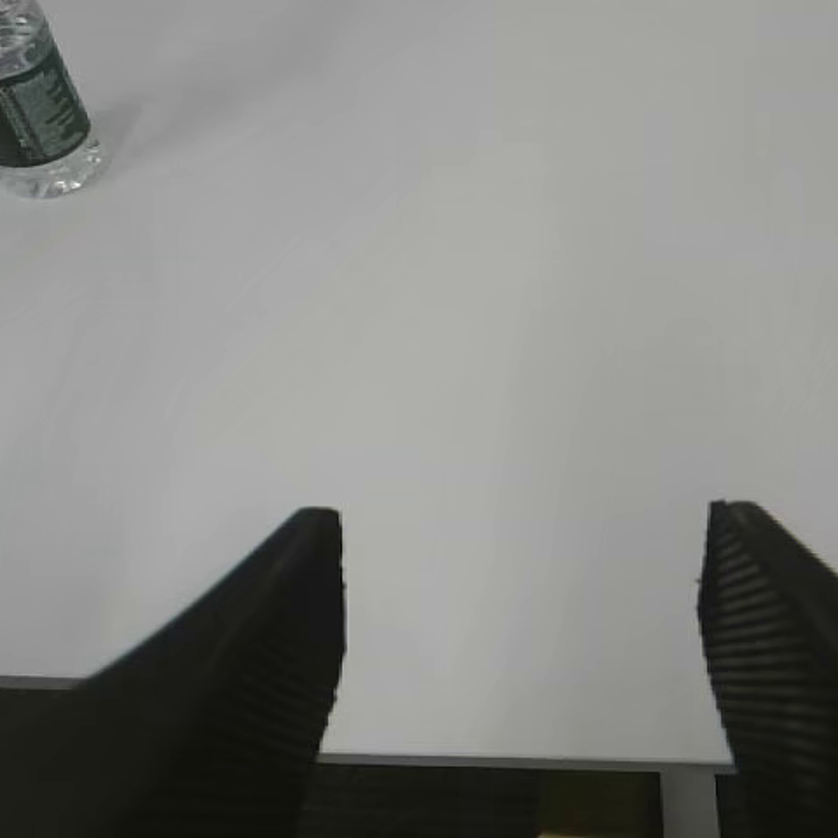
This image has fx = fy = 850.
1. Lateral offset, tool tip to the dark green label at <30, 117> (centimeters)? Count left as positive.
+22.4
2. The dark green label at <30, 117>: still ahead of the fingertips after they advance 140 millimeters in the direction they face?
Yes.
